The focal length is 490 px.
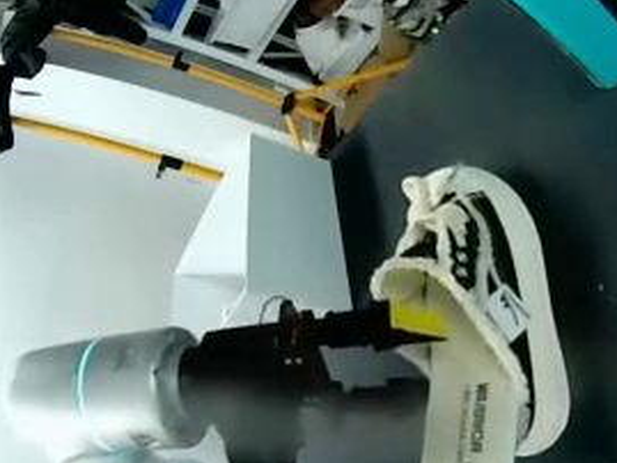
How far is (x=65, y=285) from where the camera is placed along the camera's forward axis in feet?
5.45

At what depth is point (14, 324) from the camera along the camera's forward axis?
1498 millimetres

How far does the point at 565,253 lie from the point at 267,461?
267 millimetres

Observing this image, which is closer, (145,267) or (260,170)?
(260,170)

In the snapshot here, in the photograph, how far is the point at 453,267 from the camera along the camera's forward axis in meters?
0.33

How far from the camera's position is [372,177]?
25.12 inches

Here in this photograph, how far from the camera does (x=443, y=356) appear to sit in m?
0.32

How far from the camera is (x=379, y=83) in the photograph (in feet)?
7.33

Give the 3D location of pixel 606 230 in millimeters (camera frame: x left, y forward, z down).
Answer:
(-213, 306, -10)

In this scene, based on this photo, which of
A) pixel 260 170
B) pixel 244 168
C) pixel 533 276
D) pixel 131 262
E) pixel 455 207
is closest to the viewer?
pixel 533 276

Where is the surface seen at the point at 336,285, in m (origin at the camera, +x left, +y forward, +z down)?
(-0.034, 0.597, 0.066)

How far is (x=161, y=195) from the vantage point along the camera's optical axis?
6.645ft

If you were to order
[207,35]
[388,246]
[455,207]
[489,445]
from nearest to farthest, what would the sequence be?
[489,445] < [455,207] < [388,246] < [207,35]

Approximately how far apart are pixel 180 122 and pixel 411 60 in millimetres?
1778

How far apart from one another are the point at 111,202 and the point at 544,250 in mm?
1855

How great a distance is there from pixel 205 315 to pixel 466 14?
2.173ft

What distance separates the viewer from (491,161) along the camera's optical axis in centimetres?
44.3

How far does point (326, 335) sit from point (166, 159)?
1.40 meters

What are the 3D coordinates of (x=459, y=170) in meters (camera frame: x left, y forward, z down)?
(-0.126, 0.398, -0.055)

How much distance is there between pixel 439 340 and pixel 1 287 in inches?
68.48

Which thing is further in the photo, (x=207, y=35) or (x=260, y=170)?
(x=207, y=35)

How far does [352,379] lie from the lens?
0.54 meters

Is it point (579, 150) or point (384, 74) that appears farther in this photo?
point (384, 74)
